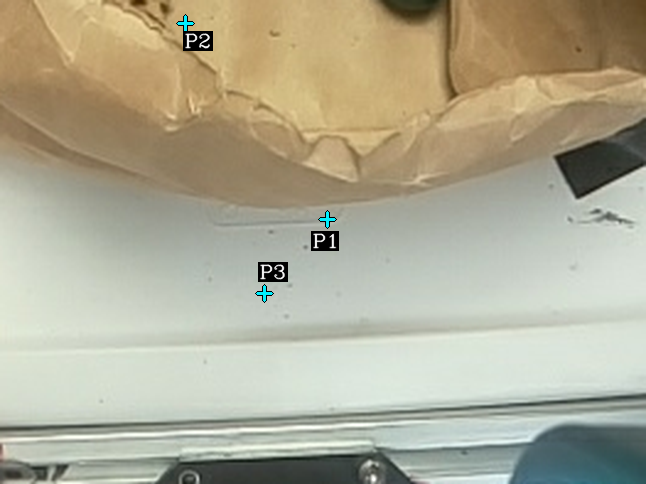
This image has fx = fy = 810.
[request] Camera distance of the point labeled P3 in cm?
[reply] 28.3
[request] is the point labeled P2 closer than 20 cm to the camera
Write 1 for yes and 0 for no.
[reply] 0
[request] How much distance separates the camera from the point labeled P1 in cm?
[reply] 28.8
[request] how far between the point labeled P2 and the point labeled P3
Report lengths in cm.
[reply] 9.9
